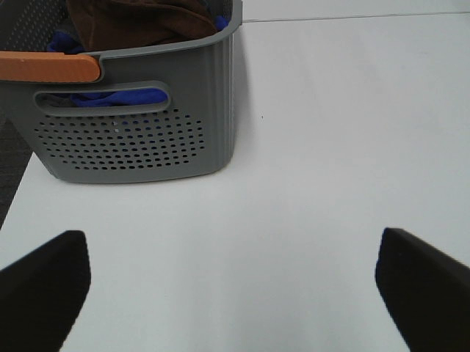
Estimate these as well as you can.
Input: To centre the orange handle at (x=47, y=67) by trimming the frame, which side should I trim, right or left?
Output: right
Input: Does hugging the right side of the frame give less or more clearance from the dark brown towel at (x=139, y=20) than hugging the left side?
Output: more
